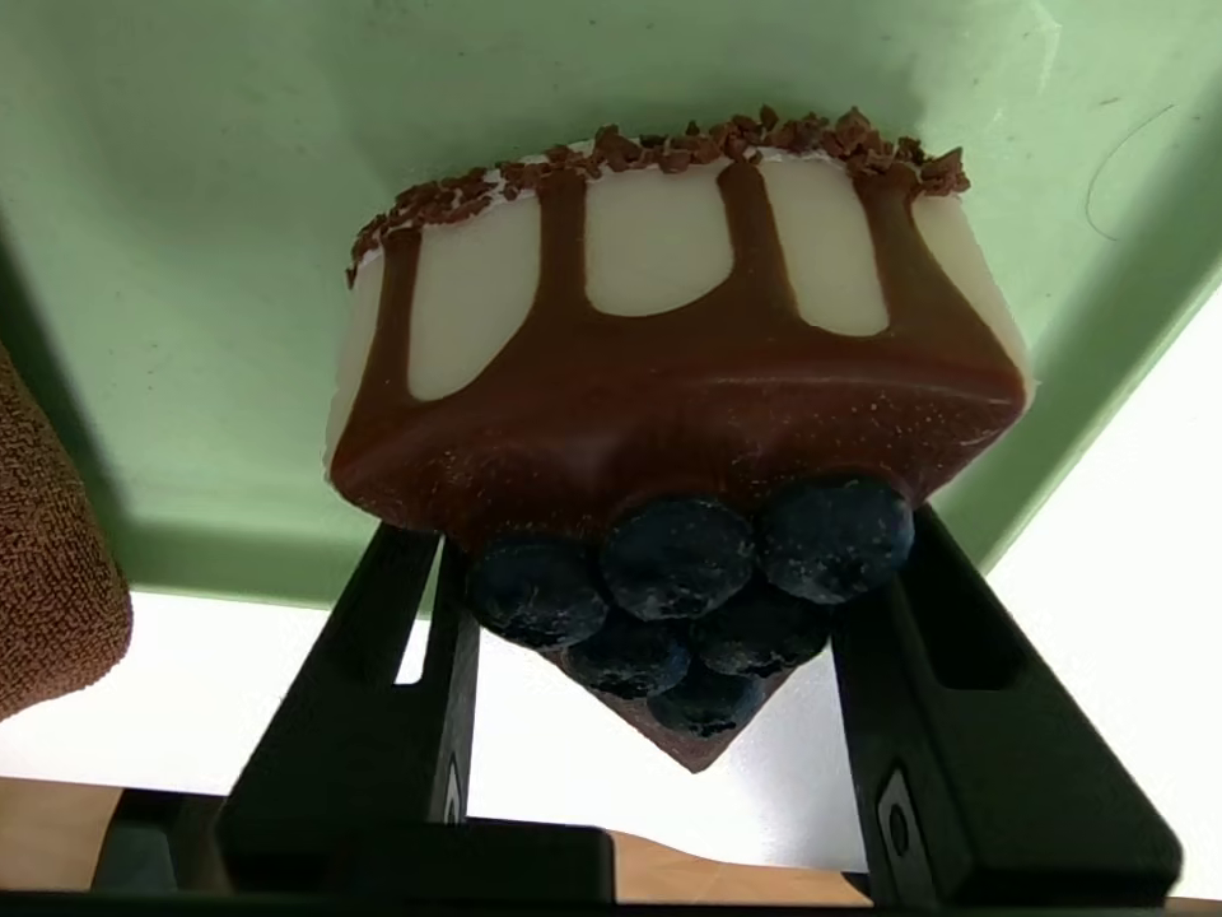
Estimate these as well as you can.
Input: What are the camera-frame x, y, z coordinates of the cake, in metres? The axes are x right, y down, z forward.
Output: (0.012, -0.011, 0.086)
